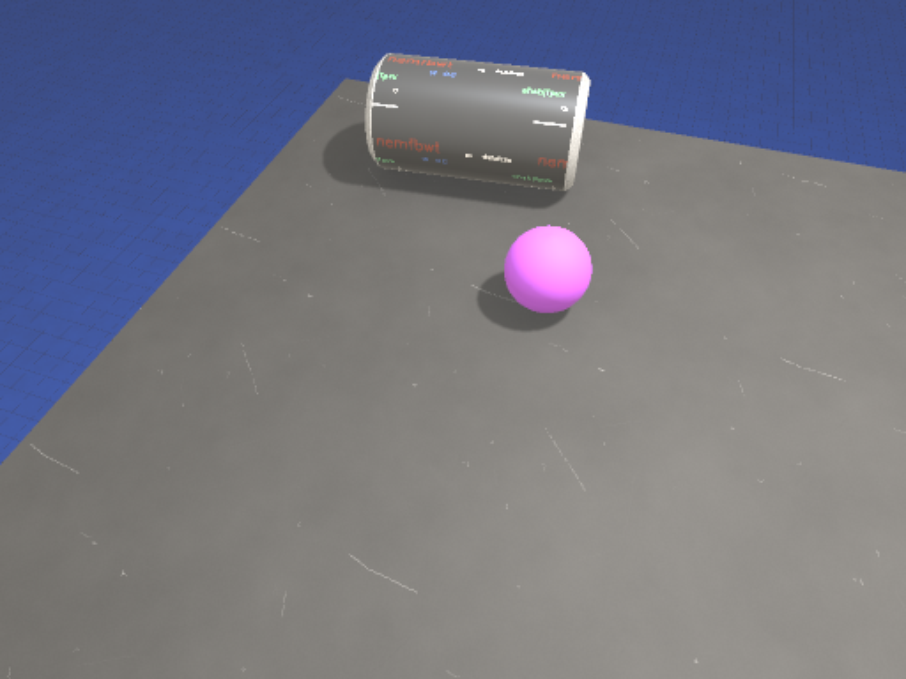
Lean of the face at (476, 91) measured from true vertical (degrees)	62
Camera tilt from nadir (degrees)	40
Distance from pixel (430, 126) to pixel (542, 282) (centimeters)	12.1
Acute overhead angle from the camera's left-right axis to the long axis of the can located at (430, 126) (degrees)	13
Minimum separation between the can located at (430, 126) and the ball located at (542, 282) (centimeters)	5.1
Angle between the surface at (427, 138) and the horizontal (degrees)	79
